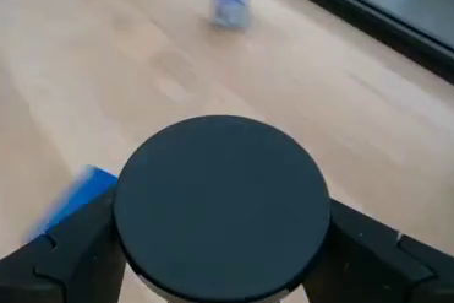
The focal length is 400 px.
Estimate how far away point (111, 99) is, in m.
0.31
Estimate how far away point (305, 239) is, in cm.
7.9
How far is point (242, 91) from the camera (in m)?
0.32
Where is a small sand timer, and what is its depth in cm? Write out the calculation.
Pixel: (222, 231)
Edges: (119, 233), (326, 233)
Size in the image = 326 - 119 = 207 px
Actual size ≈ 4.2 cm
Depth = focal length · actual size / size in the image = 400 · 4.2 / 207 = 8.1 cm
